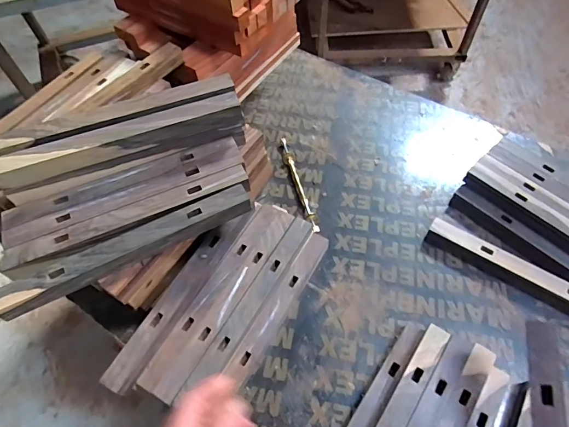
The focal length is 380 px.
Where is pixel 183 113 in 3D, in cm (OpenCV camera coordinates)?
(-14.2, -14.1, 54.4)

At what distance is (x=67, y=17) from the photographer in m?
2.25

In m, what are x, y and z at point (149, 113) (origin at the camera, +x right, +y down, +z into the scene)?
(-0.190, -0.140, 0.541)

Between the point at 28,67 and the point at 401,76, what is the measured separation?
2089 millimetres

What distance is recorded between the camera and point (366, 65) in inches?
75.06

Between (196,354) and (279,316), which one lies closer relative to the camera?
(196,354)

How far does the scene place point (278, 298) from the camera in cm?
60.0

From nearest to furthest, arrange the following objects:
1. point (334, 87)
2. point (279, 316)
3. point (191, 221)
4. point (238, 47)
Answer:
point (191, 221) < point (279, 316) < point (238, 47) < point (334, 87)

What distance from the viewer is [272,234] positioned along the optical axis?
0.63 meters

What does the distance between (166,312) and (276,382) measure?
0.19 metres

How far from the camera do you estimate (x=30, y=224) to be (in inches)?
20.14

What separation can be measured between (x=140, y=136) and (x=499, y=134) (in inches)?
27.91

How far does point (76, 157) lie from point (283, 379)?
42.7 cm

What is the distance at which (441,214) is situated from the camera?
707 mm

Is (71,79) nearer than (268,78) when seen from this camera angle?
Yes

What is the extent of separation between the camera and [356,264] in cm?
65.8

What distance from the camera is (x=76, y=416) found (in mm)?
1210

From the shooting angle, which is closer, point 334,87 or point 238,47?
point 238,47

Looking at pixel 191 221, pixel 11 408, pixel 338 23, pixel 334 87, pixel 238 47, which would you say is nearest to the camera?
pixel 191 221

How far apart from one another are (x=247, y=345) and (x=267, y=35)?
619 millimetres

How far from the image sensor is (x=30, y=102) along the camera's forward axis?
0.70 m

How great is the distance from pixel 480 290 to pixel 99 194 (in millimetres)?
600

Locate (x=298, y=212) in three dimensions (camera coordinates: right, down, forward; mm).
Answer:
(27, -2, 722)
